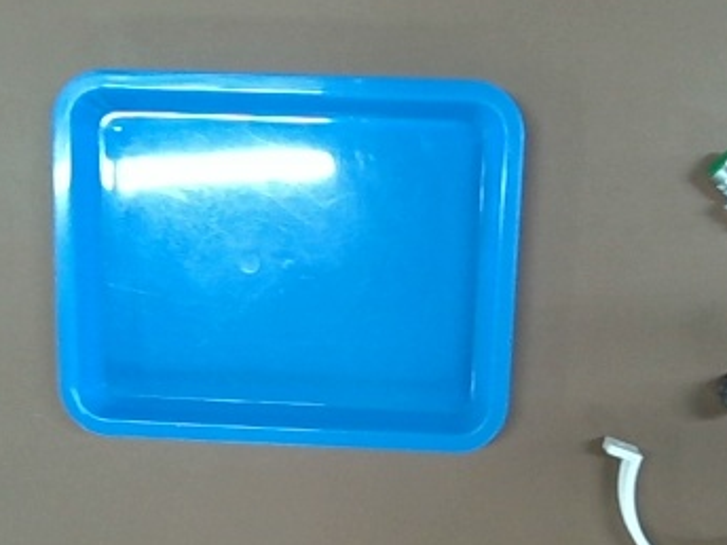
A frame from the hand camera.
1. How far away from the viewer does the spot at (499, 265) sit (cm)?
~58.7 centimetres
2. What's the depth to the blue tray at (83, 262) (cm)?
~61.7 centimetres
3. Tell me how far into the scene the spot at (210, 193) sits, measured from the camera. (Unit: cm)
~62.3 centimetres
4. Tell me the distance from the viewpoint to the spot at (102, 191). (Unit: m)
~0.628 metres
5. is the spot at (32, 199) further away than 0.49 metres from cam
Yes
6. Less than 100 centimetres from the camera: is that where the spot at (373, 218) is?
Yes
